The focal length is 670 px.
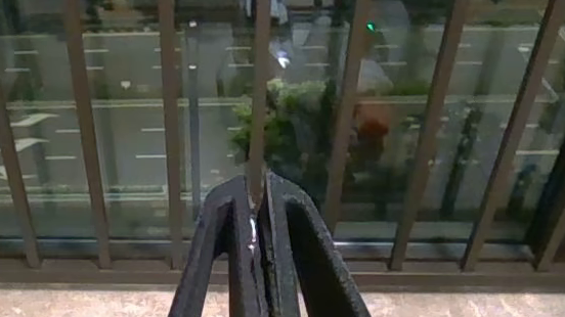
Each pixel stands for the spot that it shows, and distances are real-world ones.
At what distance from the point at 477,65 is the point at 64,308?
77.3 cm

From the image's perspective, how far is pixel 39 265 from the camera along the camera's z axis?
112.5 cm

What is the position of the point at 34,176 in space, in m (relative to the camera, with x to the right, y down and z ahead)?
(-0.407, 0.027, 1.042)

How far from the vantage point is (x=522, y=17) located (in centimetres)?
94.8

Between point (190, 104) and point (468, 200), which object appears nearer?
point (190, 104)

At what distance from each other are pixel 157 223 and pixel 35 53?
1.185 feet

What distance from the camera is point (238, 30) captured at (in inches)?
35.82

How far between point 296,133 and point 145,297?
1.332 feet

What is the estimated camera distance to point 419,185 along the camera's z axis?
43.31 inches

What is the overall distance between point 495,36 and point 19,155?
2.357 feet

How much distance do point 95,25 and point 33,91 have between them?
0.487 ft

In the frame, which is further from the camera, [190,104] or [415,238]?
[415,238]

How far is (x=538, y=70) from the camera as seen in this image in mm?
987

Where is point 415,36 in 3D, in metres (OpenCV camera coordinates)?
(0.172, -0.162, 0.944)

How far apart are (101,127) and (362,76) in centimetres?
39.0

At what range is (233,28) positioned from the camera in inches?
35.71

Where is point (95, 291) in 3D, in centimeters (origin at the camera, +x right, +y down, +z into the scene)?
(-34.0, 24.0, 115.0)

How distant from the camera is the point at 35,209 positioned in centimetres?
108.3

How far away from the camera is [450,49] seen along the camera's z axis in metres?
0.956

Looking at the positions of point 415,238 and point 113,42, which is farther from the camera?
point 415,238

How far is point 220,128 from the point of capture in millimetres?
1008
